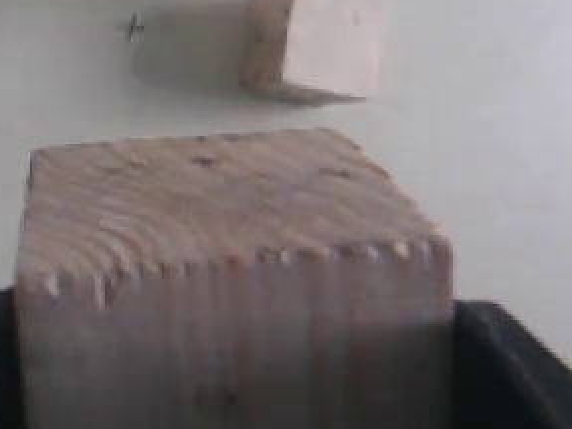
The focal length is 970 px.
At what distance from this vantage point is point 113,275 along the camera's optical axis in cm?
9.9

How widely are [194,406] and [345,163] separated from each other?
0.05 m

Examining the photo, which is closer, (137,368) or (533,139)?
(137,368)

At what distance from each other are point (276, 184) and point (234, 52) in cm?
27.2

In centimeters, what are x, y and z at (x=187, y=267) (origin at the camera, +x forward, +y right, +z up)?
(10.0, -1.0, -0.5)

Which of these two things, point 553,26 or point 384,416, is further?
point 553,26

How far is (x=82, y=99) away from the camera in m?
0.36

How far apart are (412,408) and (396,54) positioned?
319mm

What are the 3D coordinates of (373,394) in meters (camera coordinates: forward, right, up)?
(0.109, 0.009, -0.019)

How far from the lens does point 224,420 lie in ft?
0.30

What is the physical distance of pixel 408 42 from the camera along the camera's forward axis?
0.42 metres

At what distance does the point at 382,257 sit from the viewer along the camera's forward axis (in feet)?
0.34

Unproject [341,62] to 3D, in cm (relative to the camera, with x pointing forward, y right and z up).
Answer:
(36.1, 2.1, 5.7)

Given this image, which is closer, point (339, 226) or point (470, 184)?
point (339, 226)

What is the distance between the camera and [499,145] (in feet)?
1.44

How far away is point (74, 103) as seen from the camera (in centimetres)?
36.1

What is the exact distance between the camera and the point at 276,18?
0.36 metres

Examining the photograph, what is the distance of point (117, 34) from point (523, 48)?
0.615 ft

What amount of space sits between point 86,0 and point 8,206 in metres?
0.08

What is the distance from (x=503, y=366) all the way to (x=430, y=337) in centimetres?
1.1

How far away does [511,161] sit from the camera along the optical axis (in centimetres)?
44.2
